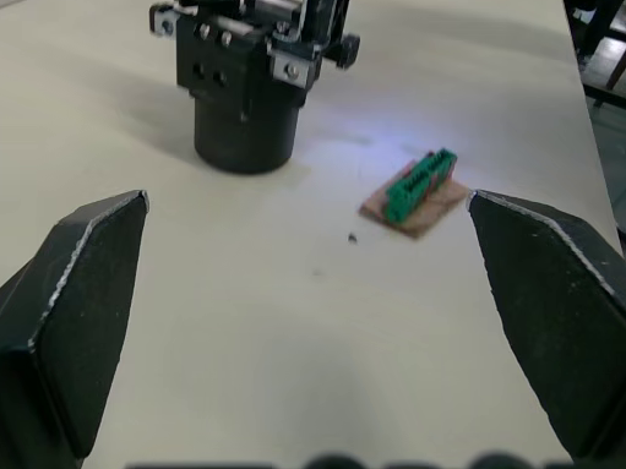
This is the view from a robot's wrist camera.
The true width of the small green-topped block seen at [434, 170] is 1.2 centimeters.
